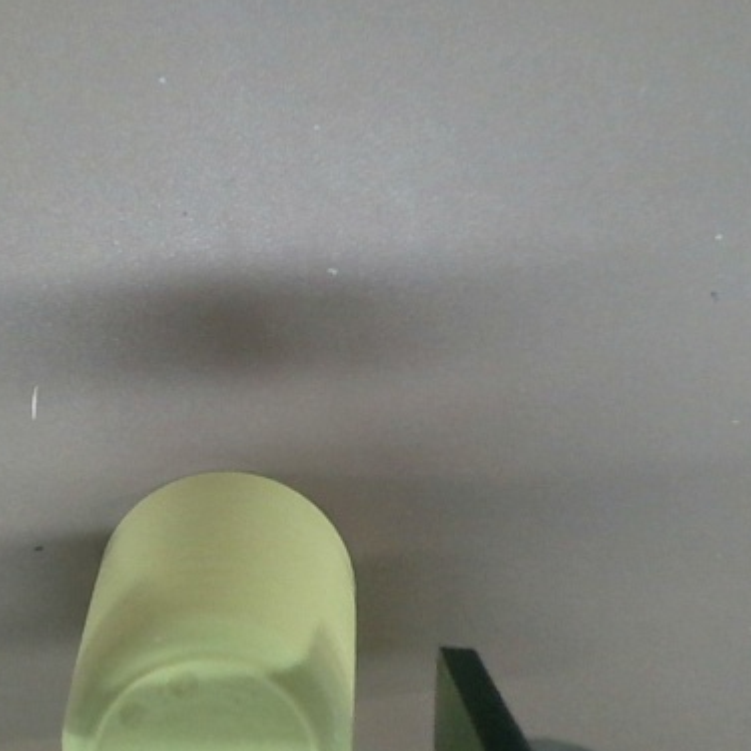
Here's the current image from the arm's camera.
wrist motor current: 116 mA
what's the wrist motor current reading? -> The wrist motor current is 116 mA.
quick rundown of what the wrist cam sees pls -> A plain grey surface with a few small specks and soft shadows fills most of the view. A pale yellow-green cup, cut off by the bottom edge, is at the lower left. A dark angular part, likely a gripper finger, pokes in at the bottom right of centre.
how much distance between gripper fingers and the cup at [213, 661] -> About 2.1 cm.
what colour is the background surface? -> It's grey.
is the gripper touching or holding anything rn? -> I can't see it touching anything; there's a clear gap between the dark finger-like part at the bottom edge and the nearest object.
